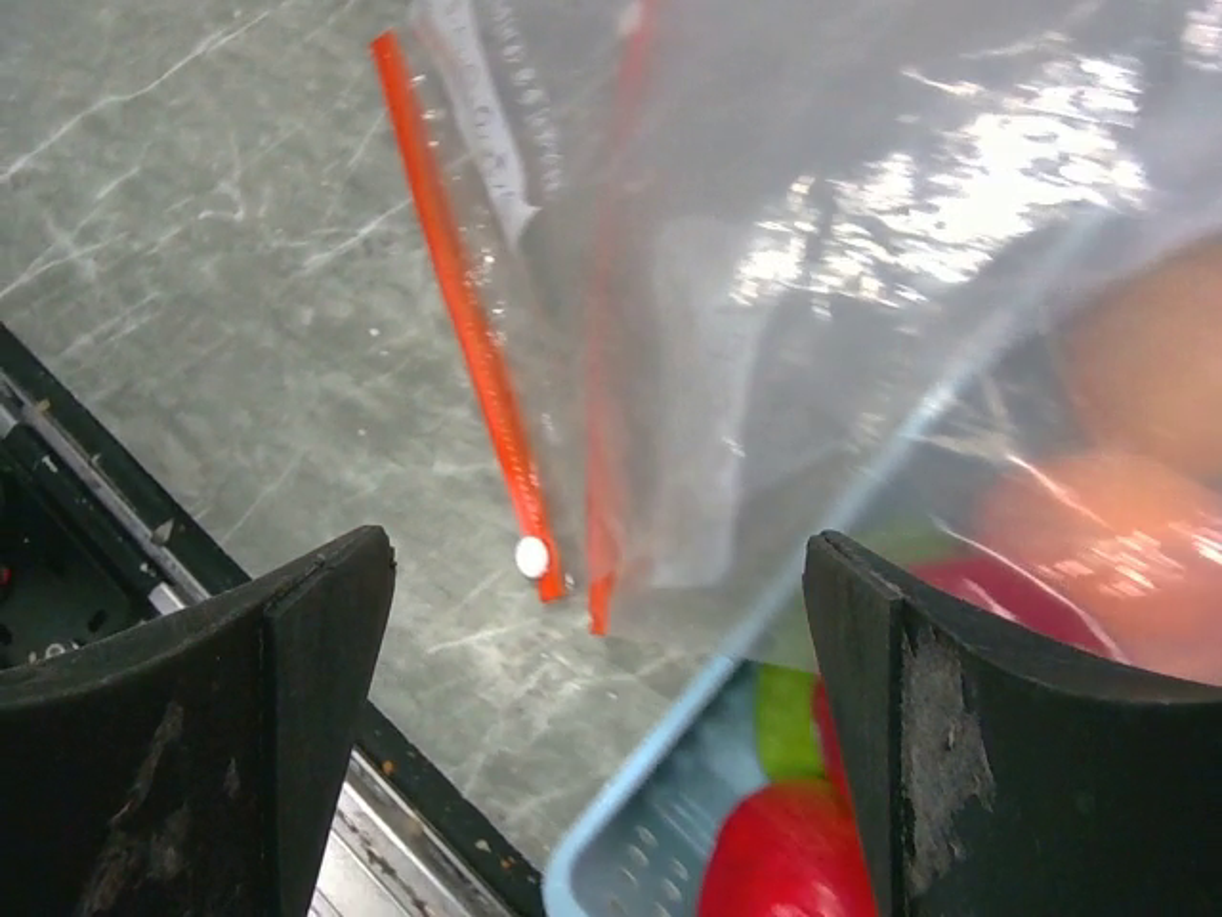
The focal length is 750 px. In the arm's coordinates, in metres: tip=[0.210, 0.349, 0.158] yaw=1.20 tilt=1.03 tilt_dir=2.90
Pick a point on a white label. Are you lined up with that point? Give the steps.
White label: at (493, 142)
Going straight down, the gripper lands at: (697, 547)
Gap right in the picture ≈ -0.062 m
Gap up in the picture ≈ 0.138 m
Picture right, in the arm's axes = (cos(yaw), sin(yaw)) = (cos(1.20), sin(1.20)) = (0.362, 0.932)
Picture up, in the arm's axes = (-sin(yaw), cos(yaw)) = (-0.932, 0.362)
Move = gap right × picture right + gap up × picture up = -0.062 × (0.362, 0.932) + 0.138 × (-0.932, 0.362) = (-0.151, -0.008) m
Target = tip + move = (0.210, 0.349) + (-0.151, -0.008) = (0.059, 0.341) m
Distance to move = √((-0.151)² + (-0.008)²) = 0.151 m
Lined up (within 0.02 m)? 0.151 ≥ 0.02, so no
